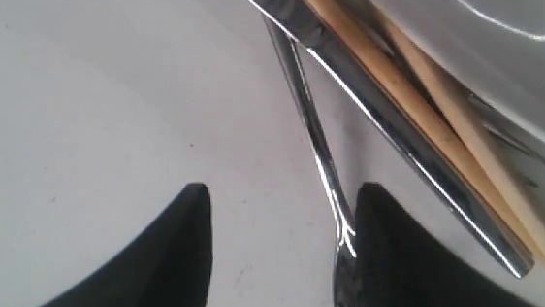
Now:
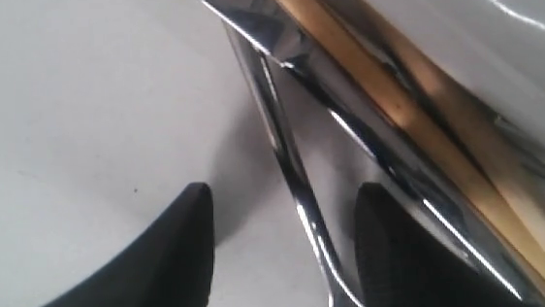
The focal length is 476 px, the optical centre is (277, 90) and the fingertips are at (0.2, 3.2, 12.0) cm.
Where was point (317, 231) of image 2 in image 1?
[330, 181]
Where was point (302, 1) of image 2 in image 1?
[325, 2]
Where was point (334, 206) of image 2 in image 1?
[343, 161]
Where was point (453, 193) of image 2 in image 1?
[435, 152]
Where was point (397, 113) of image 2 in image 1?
[392, 86]
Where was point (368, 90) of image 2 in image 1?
[371, 68]
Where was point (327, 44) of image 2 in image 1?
[342, 34]
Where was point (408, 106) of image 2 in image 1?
[402, 82]
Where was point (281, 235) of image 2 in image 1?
[302, 184]
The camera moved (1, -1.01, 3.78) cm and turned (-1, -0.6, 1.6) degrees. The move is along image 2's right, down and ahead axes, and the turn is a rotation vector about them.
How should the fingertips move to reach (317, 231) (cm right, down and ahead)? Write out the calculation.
Match in image 1: (330, 181)
Lens distortion: small
Without the rotation = (330, 181) rotated by (1, 0.6, -1.6) degrees = (337, 171)
Parallax in y = 171 - 231 = -60 px
Pixels from centre = 171 - 90 = 81 px
Depth = (focal length * move down - pixels from centre * move ahead) / parallax = (476 * (-1.01) - 81 * 3.78) / (-60) = (-480.76 - 306.18) / (-60) = -786.94 / (-60) = 13.1 cm
Right of the camera = (x - centre x) * depth / focal length = (317 - 277) * 13.1 / 476 = 1.1 cm
Down from the camera = (y - centre y) * depth / focal length = (231 - 90) * 13.1 / 476 = 3.9 cm
Offset = (right, down, depth) - fingertips = (1.1, 3.9, 13.1) - (0.2, 3.2, 12.0) = (0.9, 0.7, 1.1) cm
Would closing now pinch that exact spot? maybe
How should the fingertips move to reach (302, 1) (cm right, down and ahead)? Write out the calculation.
Match in image 1: (325, 2)
Lens distortion: small
Without the rotation = (325, 2) rotated by (1, 0.6, -1.6) degrees = (328, -8)
Parallax in x = 328 - 302 = 26 px
Pixels from centre = 328 - 277 = 51 px
Depth = (focal length * move right - pixels from centre * move ahead) / parallax = (476 * 1 - 51 * 3.78) / 26 = (476 - 192.78) / 26 = 283.22 / 26 = 10.9 cm
Right of the camera = (x - centre x) * depth / focal length = (302 - 277) * 10.9 / 476 = 0.6 cm
Down from the camera = (y - centre y) * depth / focal length = (1 - 90) * 10.9 / 476 = -2.0 cm
Offset = (right, down, depth) - fingertips = (0.6, -2.0, 10.9) - (0.2, 3.2, 12.0) = (0.4, -5.2, -1.1) cm
Would closing now pinch that exact spot? no
